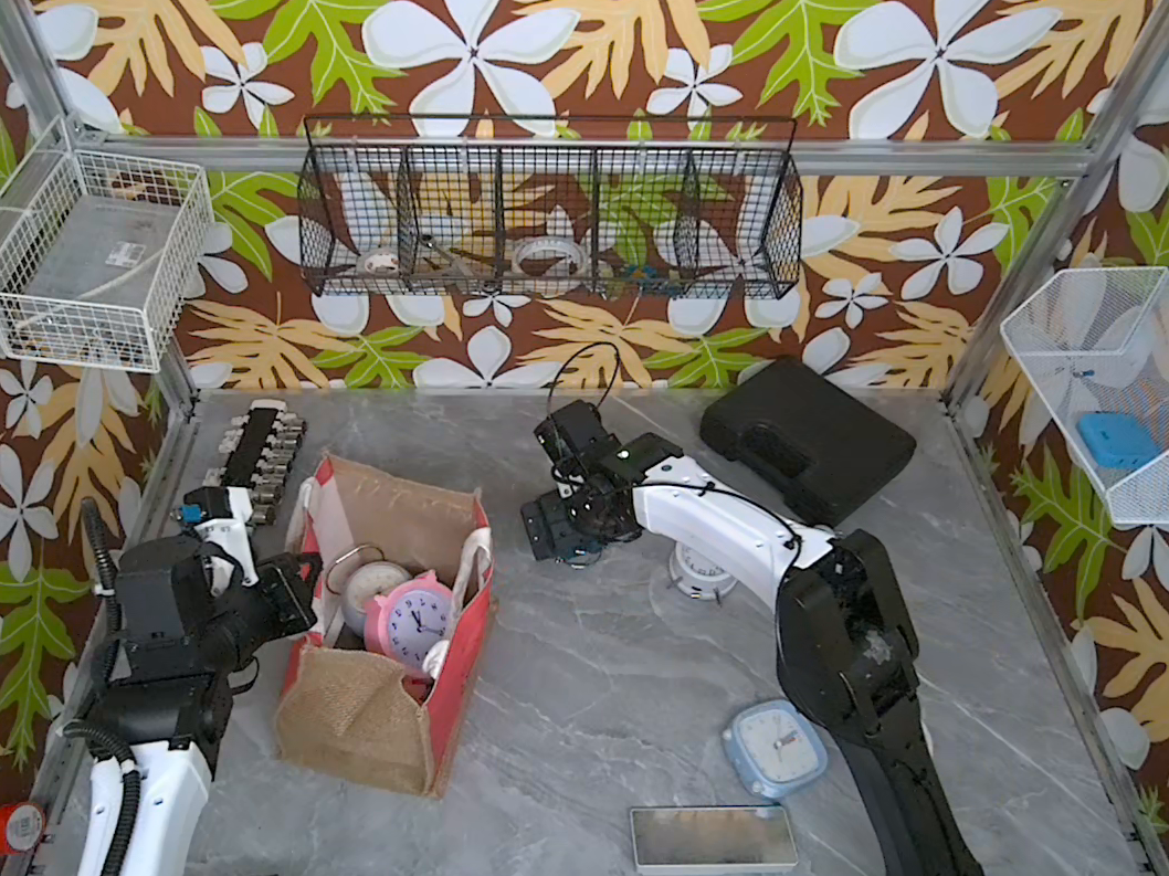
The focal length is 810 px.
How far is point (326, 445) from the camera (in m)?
1.166
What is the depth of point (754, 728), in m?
0.871
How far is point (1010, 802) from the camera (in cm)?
85.8
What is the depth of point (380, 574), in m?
0.923
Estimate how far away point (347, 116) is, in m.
0.925
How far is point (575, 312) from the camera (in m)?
1.140
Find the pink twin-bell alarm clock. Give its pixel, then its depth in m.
(400, 623), 0.850 m
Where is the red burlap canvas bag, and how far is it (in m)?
(344, 708), 0.760 m
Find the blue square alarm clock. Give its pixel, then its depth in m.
(771, 745), 0.858 m
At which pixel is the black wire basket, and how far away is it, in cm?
(408, 208), 98.0 cm
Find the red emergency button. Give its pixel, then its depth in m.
(3, 831), 0.820 m
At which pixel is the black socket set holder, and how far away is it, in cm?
(256, 454), 113.6 cm
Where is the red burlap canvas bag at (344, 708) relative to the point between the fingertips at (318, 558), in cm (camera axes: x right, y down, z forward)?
3.3, 13.8, -3.4
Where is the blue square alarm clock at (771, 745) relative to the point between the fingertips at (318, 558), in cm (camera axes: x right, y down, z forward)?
46.3, 20.5, 6.4
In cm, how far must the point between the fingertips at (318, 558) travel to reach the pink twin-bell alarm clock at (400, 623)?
11.7
